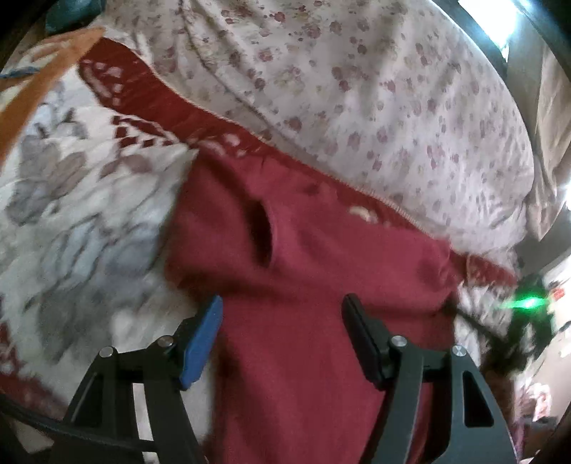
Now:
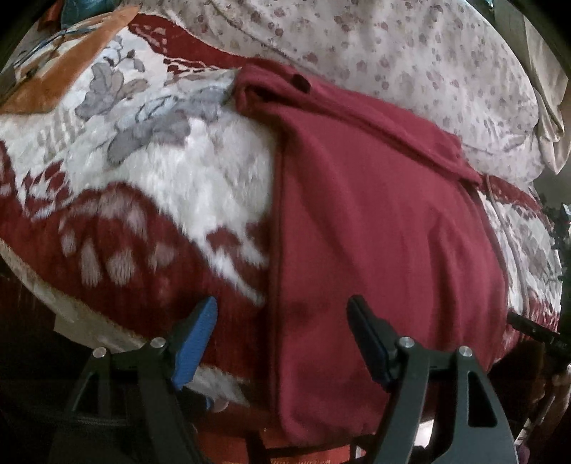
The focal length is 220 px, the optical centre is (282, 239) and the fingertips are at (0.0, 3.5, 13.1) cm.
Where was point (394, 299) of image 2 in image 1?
out of view
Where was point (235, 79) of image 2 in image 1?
[176, 200]
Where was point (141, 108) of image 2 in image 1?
[66, 240]
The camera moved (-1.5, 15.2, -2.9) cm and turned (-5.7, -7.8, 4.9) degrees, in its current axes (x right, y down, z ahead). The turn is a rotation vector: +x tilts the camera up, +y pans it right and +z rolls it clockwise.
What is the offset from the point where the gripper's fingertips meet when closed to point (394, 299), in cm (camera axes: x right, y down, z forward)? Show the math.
Match in image 1: out of view, so can't triangulate
Estimated depth: about 13.9 cm
Right of the camera: about 8.1 cm
Down from the camera: about 4.3 cm
From the fingertips = (right, down, depth) - fingertips = (8.1, 4.3, 13.9) - (0.0, 3.5, 13.1) = (8.1, 0.8, 0.8) cm
Between the fingers? no
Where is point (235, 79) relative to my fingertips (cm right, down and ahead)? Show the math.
Match in image 1: (176, 200)
Lens distortion: too large to triangulate
Estimated depth: about 22.0 cm
Right of the camera: about -6.0 cm
Down from the camera: about -20.4 cm
From the fingertips = (right, down, depth) - fingertips = (-6.0, -20.4, 22.0) - (0.0, 3.5, 13.1) = (-6.0, -23.9, 8.9) cm
Between the fingers? no
